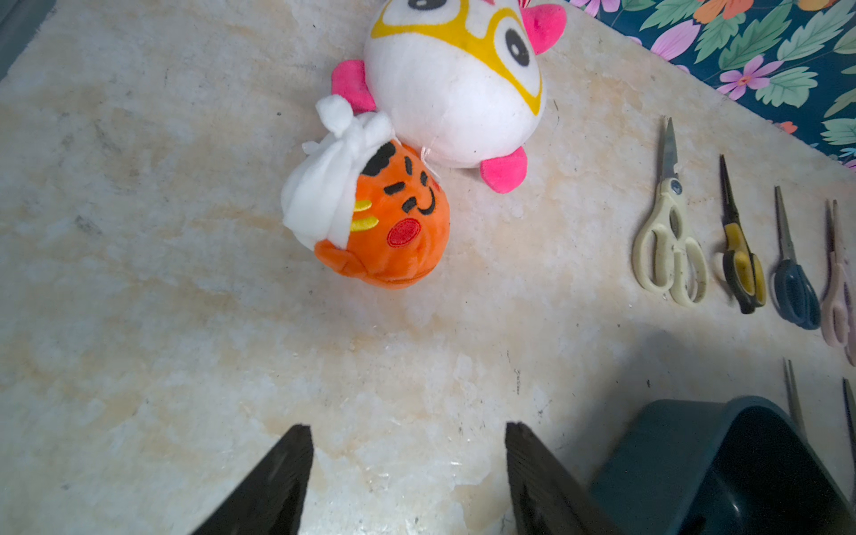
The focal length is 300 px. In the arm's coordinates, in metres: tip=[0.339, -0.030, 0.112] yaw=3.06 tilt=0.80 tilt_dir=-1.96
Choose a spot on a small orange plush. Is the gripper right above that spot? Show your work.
Small orange plush: pixel (399, 225)
Going straight down, the gripper lands at: (366, 401)
Offset right in the image ~ 0.004 m
Offset up in the image ~ 0.085 m
Image right, in the arm's axes = (cos(yaw), sin(yaw)) = (cos(3.06), sin(3.06)) = (-0.997, 0.082)
Image up, in the arm's axes = (-sin(yaw), cos(yaw)) = (-0.082, -0.997)
Move = offset right * image right + offset up * image up = 0.004 * (-0.997, 0.082) + 0.085 * (-0.082, -0.997) = (-0.011, -0.084) m
Goal = tip + move = (0.339, -0.030) + (-0.011, -0.084) = (0.328, -0.114) m
Length of the move = sqrt((-0.011)**2 + (-0.084)**2) = 0.085 m
Lined up (within 0.02 m)? 0.085 >= 0.02, so no
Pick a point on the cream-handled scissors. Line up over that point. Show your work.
Cream-handled scissors: pixel (679, 255)
Going straight down, the gripper lands at: (366, 401)
Offset right in the image ~ 0.291 m
Offset up in the image ~ 0.112 m
Image right, in the arm's axes = (cos(yaw), sin(yaw)) = (cos(3.06), sin(3.06)) = (-0.997, 0.082)
Image up, in the arm's axes = (-sin(yaw), cos(yaw)) = (-0.082, -0.997)
Move = offset right * image right + offset up * image up = 0.291 * (-0.997, 0.082) + 0.112 * (-0.082, -0.997) = (-0.299, -0.088) m
Goal = tip + move = (0.339, -0.030) + (-0.299, -0.088) = (0.040, -0.118) m
Length of the move = sqrt((-0.299)**2 + (-0.088)**2) = 0.312 m
Already lined up (within 0.02 m)? 0.312 >= 0.02, so no
